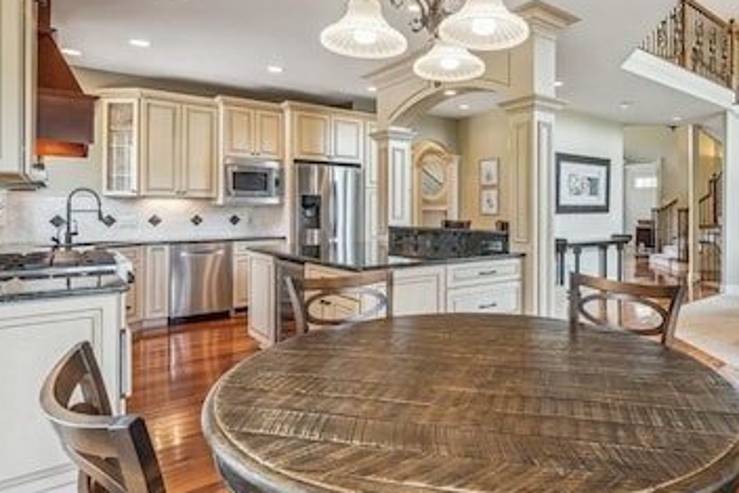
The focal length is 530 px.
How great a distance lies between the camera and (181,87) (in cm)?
601

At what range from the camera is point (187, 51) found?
470cm

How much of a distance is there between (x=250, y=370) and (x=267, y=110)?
487cm

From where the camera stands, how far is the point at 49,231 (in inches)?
217

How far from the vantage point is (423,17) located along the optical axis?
1802 millimetres

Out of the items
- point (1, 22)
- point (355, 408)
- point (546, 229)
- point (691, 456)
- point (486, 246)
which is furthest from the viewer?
point (486, 246)

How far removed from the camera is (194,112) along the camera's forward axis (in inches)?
221

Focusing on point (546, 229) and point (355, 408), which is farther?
point (546, 229)

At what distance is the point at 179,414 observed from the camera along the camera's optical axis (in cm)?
324

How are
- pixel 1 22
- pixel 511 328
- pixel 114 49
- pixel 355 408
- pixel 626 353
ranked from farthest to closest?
pixel 114 49 → pixel 1 22 → pixel 511 328 → pixel 626 353 → pixel 355 408

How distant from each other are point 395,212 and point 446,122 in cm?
228

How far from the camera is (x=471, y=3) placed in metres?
1.58

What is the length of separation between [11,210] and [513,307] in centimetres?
460

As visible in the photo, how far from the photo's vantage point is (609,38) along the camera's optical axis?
12.0 ft

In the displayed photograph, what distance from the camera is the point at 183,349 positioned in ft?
15.1

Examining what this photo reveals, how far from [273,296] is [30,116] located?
2.24 metres

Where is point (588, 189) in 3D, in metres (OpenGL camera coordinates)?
(3.20, 0.83, -7.19)

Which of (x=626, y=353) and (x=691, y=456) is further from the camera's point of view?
(x=626, y=353)

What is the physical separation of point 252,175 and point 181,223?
91 centimetres

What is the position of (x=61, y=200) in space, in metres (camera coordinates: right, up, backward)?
(-2.80, 0.48, -5.52)

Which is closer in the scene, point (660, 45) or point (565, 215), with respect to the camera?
point (660, 45)

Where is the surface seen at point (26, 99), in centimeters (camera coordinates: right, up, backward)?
(-125, 57, -219)

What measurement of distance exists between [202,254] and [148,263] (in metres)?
0.46
